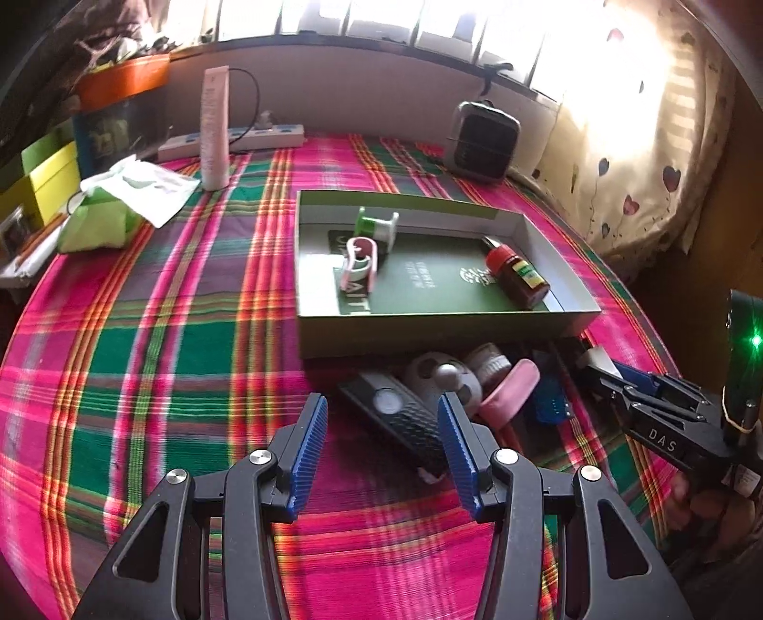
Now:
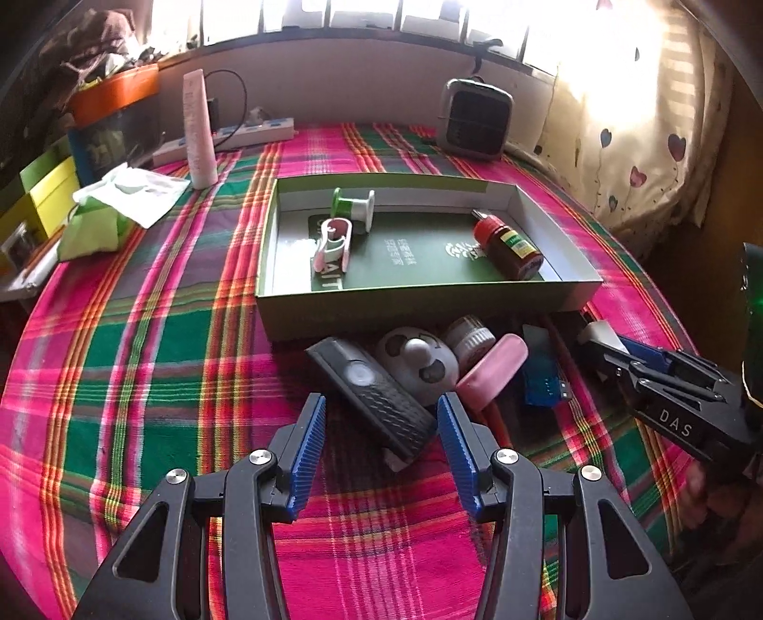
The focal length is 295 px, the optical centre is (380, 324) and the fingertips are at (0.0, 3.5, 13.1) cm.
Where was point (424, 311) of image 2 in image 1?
[447, 336]
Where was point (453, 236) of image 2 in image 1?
[466, 261]
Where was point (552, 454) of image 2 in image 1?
[557, 466]
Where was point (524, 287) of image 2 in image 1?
[534, 316]
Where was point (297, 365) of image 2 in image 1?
[329, 384]
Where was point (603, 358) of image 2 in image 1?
[599, 382]
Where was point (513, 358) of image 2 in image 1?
[528, 381]
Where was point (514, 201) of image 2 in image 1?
[520, 229]
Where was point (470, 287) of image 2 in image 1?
[488, 316]
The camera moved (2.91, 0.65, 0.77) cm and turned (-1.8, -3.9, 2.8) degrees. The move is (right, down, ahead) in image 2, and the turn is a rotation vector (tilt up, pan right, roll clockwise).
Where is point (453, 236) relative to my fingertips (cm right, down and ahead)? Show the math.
Same point in image 1: (466, 261)
Lens distortion: small
Corrected for the turn = (466, 261) rotated by (1.8, 3.9, -2.8) degrees = (485, 245)
Shift in x = 485 - 453 = 32 px
Pixels from centre = 485 - 380 = 105 px
Depth = (focal length × move right - pixels from centre × move ahead) / shift = (295 × 2.91 - 105 × 0.77) / 32 = (858.45 - 80.85) / 32 = 777.6 / 32 = 24.3 cm
Right of the camera ≈ 6.4 cm
Down from the camera ≈ -7.7 cm
Offset = (right, down, depth) - fingertips = (6.4, -7.7, 24.3) - (0.0, 3.5, 13.1) = (6.4, -11.2, 11.2) cm
If I closed now, would that point be between the fingertips? no
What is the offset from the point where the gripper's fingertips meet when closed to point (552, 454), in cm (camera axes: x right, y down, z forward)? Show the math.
Same point in image 1: (557, 466)
Lens distortion: too large to triangulate
Estimated depth ≈ 13.0 cm
Right of the camera ≈ 9.4 cm
Down from the camera ≈ 7.1 cm
Offset = (right, down, depth) - fingertips = (9.4, 7.1, 13.0) - (0.0, 3.5, 13.1) = (9.4, 3.6, -0.1) cm
If I closed now, would that point be between the fingertips? no
